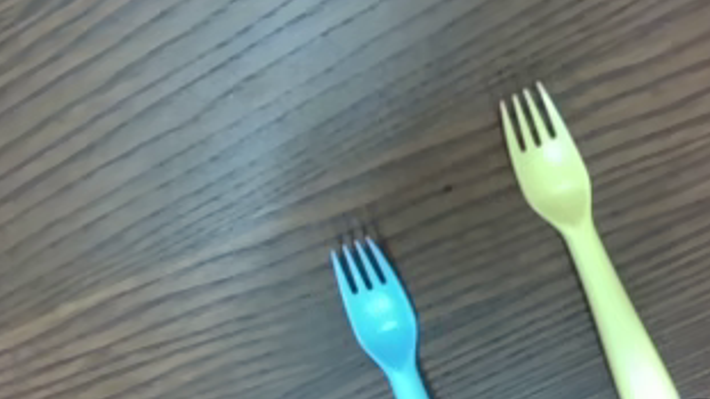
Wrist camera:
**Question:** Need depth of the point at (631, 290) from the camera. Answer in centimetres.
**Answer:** About 30.6 cm.

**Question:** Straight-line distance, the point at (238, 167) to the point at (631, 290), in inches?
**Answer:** Straight line: 6.5 in.

